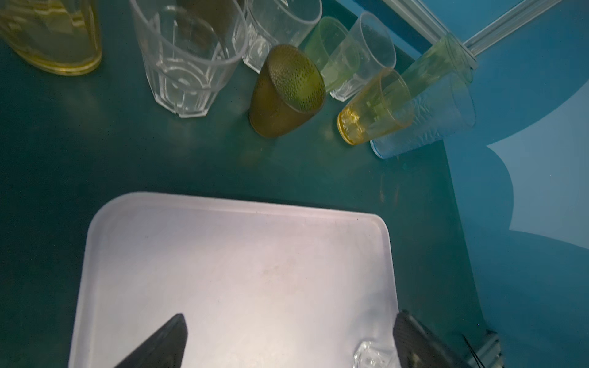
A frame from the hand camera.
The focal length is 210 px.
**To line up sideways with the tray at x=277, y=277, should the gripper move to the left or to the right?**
left

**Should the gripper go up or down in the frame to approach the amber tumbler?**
up

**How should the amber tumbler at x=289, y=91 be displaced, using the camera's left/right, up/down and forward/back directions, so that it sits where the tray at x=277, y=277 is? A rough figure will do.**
left 1 cm, down 19 cm and forward 4 cm

